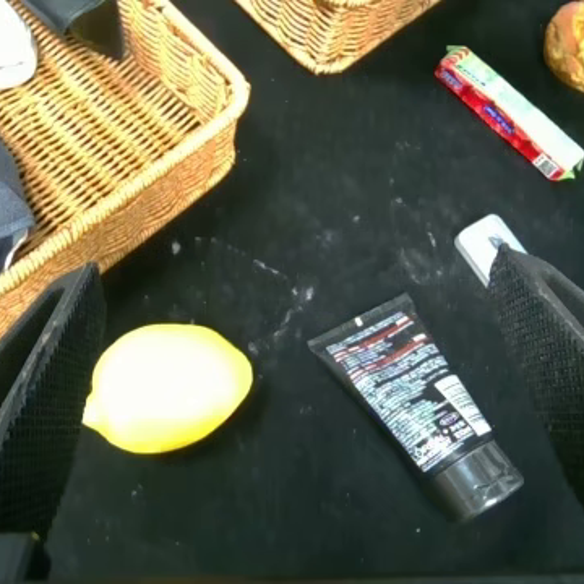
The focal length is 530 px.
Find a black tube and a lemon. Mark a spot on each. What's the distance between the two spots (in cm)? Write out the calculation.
Black tube: at (382, 354), depth ≈ 31.7 cm
Lemon: at (172, 378), depth ≈ 25.7 cm
Gap in the image plane ≈ 11.7 cm
Depth gap = 31.7 - 25.7 = 6.0 cm
Distance = sqrt(gap in the image plane^2 + depth gap^2) = sqrt(11.7^2 + 6.0^2) = 13.1 cm
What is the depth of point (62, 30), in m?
0.299
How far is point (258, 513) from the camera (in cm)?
29.1
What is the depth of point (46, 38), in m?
0.369
